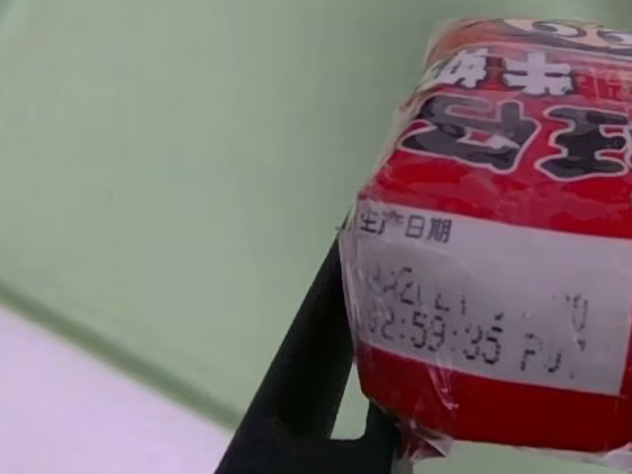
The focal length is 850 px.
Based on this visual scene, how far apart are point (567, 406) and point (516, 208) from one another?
18mm

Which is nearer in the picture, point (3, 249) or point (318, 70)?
point (318, 70)

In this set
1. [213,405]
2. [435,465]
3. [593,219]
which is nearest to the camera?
[593,219]

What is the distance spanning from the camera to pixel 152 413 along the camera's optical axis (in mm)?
376

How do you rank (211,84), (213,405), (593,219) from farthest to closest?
(211,84) > (213,405) > (593,219)

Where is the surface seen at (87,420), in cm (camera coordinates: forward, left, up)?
(38.4, 9.3, -7.7)

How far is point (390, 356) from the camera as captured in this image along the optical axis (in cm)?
7.6

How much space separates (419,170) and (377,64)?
0.30 meters

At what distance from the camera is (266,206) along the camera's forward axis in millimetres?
377

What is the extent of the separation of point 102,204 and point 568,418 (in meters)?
0.35

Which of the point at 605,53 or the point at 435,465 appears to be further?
the point at 435,465

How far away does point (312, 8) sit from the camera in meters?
0.39

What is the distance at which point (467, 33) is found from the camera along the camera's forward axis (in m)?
0.12

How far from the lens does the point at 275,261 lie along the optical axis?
0.37 m

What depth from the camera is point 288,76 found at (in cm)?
38.5

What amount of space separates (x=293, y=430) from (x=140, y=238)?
316 mm

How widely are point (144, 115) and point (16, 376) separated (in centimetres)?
12.5

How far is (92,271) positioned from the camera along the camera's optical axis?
394 mm

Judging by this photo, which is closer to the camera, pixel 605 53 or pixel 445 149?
pixel 445 149

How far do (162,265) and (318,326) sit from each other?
0.980ft

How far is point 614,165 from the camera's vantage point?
7.9 cm

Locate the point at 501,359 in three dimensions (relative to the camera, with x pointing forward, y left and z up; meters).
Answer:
(0.071, -0.016, -0.010)

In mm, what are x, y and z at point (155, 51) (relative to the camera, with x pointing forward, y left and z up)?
(405, 71, 85)
